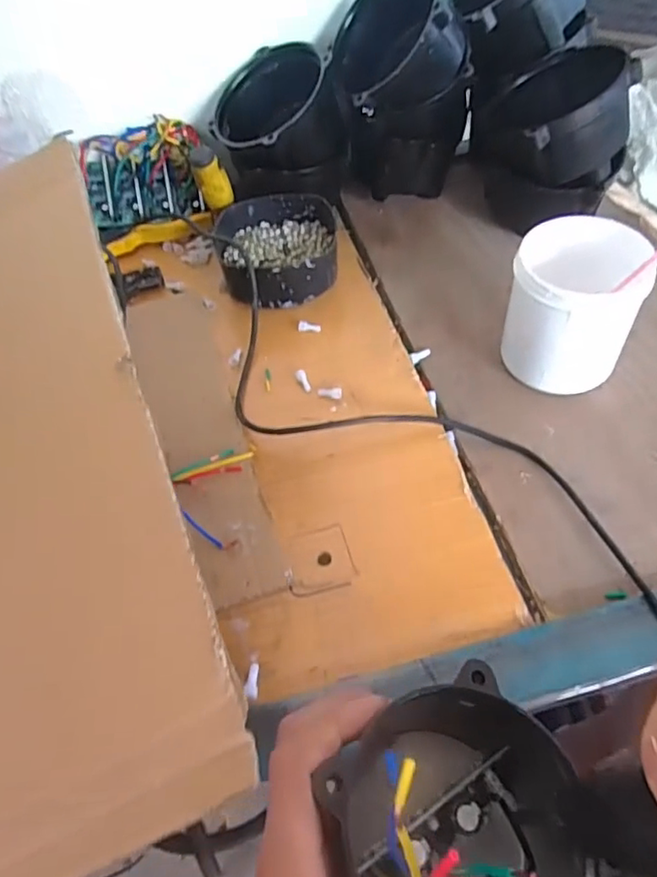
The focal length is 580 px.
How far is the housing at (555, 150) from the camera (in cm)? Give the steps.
Opposite edges: (565, 49), (565, 216)
Physical span ≈ 16.4 cm
Apparent span = 216 − 49 = 167 px
Depth = focal length × physical span / apparent span = 580 × 16.4 / 167 = 57.0 cm
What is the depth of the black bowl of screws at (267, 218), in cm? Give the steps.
Opposite edges: (215, 249), (337, 249)
Physical span ≈ 12.3 cm
Apparent span = 337 − 215 = 122 px
Depth = focal length × physical span / apparent span = 580 × 12.3 / 122 = 58.5 cm
